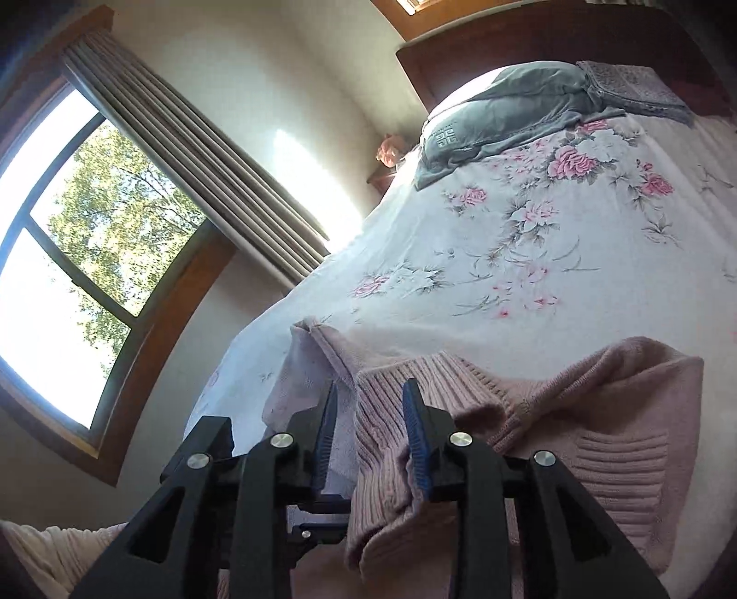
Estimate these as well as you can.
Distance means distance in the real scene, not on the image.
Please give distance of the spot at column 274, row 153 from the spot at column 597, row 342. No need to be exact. 1459 millimeters
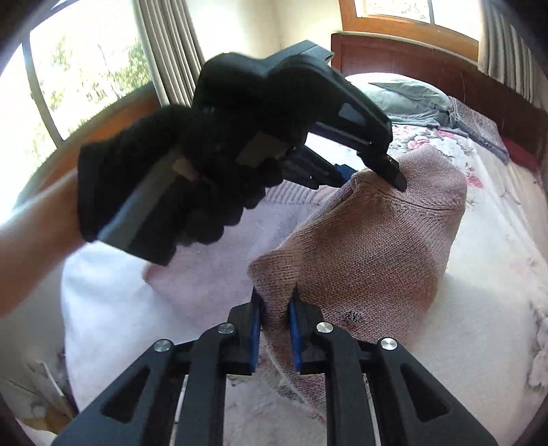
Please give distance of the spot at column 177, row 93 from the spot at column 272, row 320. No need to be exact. 1171 millimeters
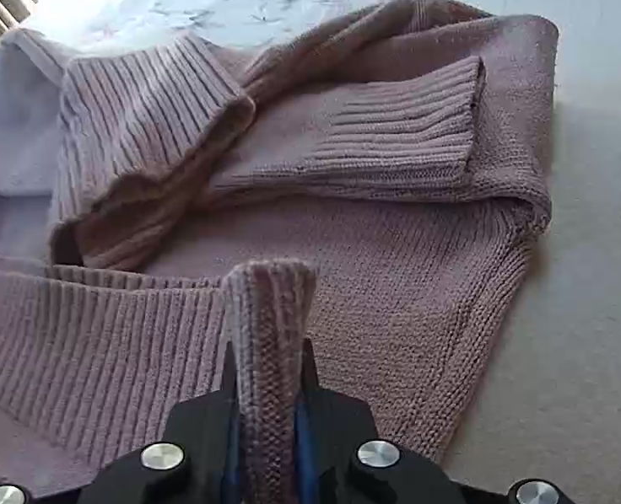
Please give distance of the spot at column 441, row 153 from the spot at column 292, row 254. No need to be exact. 73 millimeters
